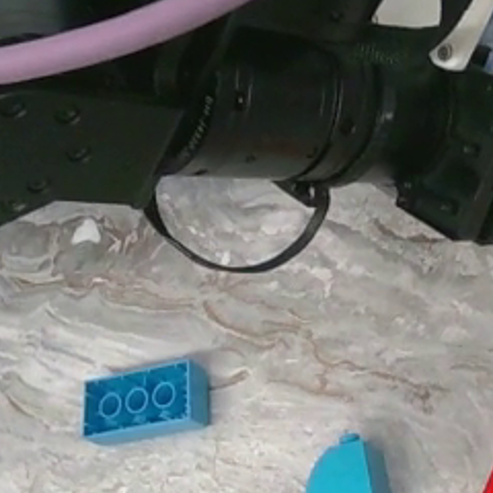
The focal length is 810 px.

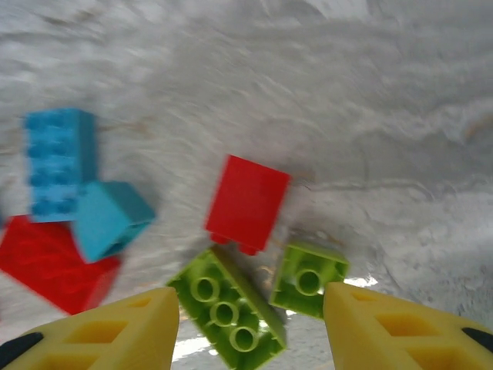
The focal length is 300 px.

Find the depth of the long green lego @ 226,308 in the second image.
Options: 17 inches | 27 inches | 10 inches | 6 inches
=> 6 inches
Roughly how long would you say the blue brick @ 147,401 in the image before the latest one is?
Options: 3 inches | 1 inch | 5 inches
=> 3 inches
